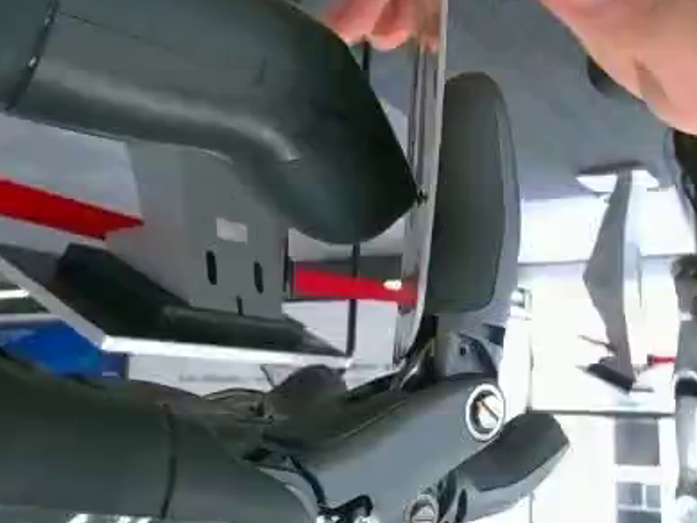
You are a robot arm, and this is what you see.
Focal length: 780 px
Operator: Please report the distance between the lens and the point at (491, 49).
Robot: 237.6 cm
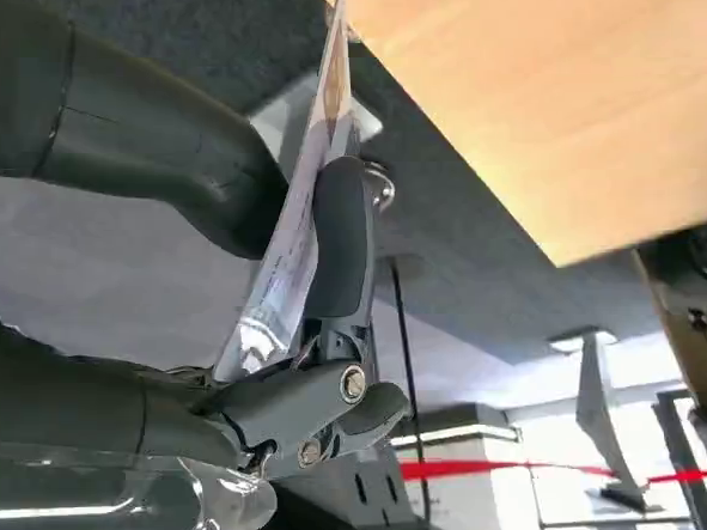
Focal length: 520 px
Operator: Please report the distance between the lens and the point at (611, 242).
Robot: 51.4 cm
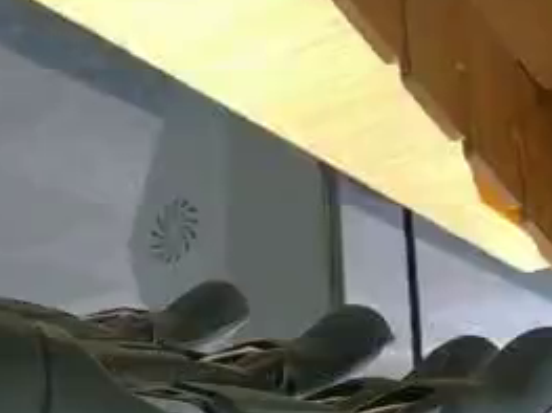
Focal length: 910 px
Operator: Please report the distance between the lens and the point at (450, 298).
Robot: 343.1 cm
